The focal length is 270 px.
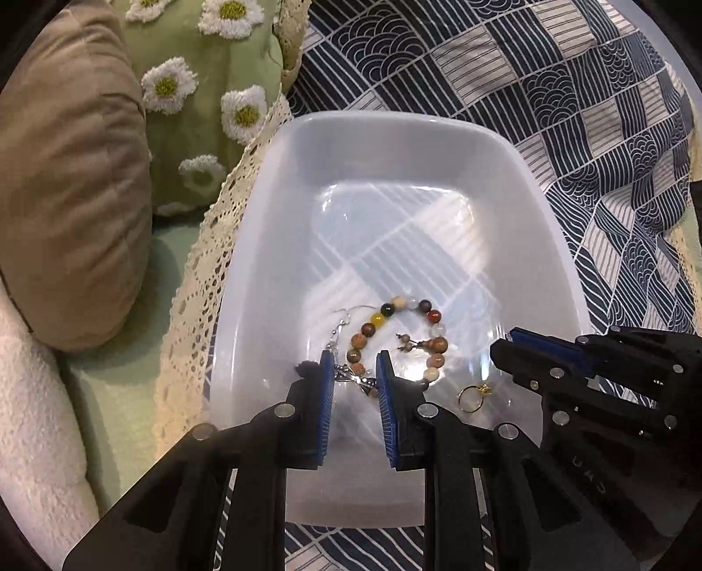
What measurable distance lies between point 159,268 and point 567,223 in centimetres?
44.7

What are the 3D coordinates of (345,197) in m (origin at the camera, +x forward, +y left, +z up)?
(0.243, 0.005, 0.089)

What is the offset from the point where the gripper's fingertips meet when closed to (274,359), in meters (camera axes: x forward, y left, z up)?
(0.016, 0.042, -0.003)

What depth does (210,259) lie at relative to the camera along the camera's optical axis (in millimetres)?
173

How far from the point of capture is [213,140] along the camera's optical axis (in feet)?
0.525

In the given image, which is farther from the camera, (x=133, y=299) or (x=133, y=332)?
(x=133, y=332)

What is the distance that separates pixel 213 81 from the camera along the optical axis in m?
0.124

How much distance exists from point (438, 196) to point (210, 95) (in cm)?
21.9

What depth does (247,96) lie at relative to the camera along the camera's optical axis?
0.139 meters

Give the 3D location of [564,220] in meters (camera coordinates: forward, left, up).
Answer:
(0.236, -0.253, 0.085)

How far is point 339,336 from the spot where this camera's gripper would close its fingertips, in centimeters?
5.7

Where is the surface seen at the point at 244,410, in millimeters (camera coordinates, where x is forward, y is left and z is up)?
(110, 49, -55)

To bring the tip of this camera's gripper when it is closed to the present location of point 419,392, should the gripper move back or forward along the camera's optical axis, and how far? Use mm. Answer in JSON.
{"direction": "back", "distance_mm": 40}

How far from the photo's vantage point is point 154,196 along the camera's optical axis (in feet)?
0.623

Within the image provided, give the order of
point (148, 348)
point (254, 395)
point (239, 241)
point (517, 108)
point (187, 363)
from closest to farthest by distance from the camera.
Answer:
point (254, 395), point (239, 241), point (187, 363), point (148, 348), point (517, 108)

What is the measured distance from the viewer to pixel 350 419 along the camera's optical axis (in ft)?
0.539

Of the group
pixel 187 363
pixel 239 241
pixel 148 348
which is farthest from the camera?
pixel 148 348

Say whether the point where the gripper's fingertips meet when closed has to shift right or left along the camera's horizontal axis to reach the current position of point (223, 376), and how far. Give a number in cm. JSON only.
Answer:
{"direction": "left", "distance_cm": 5.8}

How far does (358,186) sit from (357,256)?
82mm

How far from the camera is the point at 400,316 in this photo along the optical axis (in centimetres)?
19.3

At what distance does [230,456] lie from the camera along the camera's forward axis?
0.063 metres

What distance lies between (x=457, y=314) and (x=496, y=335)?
0.036 metres

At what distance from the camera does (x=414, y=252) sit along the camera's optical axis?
0.713ft

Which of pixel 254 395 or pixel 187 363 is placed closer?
pixel 254 395

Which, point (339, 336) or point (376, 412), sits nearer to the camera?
point (376, 412)

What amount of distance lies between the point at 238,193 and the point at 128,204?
0.286ft

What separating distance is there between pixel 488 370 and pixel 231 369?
17.1cm
